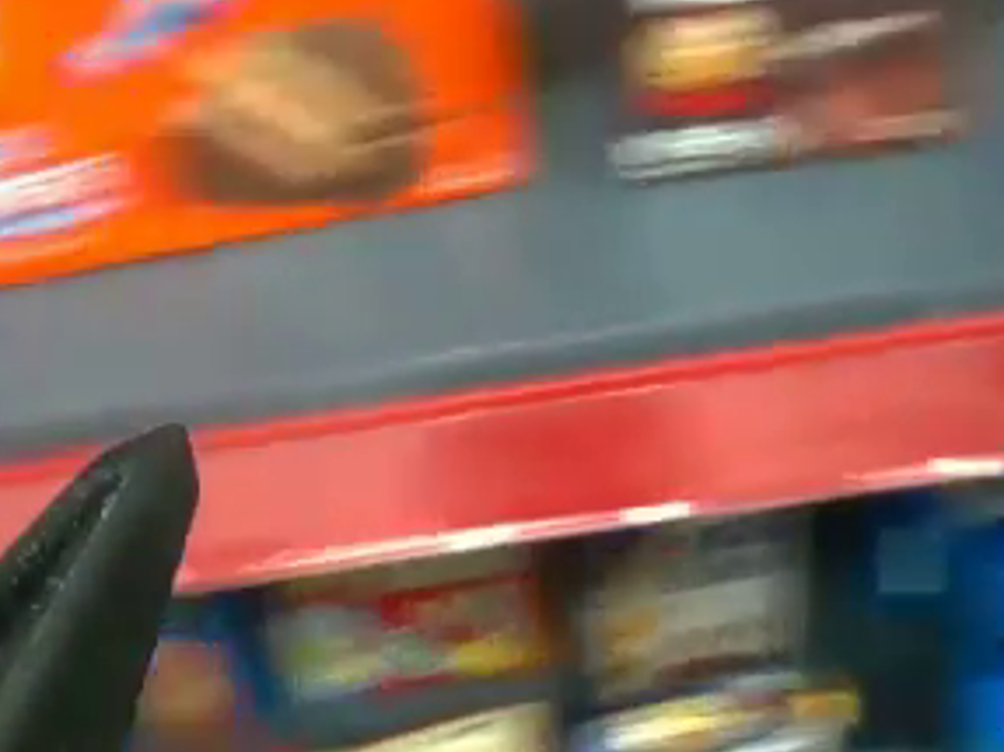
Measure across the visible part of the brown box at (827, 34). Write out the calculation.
Real size ~ 8.5 cm
Edge pixels: (631, 34), (960, 34)
Size in pixels = 960 - 631 = 329 px
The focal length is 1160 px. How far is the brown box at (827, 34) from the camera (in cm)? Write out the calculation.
Distance from the camera = focal length * real size / size in pixels = 1160 * 8.5 / 329 = 30.0 cm
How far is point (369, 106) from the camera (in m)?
0.300
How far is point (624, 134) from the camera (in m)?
0.340
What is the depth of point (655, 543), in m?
0.585
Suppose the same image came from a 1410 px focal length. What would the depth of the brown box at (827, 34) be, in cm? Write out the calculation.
Distance from the camera = focal length * real size / size in pixels = 1410 * 8.5 / 329 = 36.4 cm
